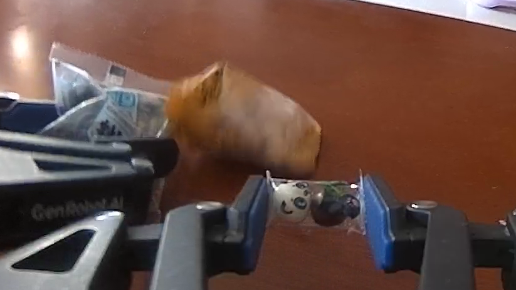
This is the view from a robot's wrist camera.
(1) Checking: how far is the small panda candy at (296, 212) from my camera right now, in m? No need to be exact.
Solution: 0.13 m
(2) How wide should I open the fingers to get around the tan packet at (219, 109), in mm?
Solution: 42 mm
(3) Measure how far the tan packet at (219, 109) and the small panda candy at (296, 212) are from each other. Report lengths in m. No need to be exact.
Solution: 0.10 m
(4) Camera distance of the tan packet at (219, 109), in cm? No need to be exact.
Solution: 23 cm
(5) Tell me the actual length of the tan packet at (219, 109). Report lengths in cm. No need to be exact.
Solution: 8 cm
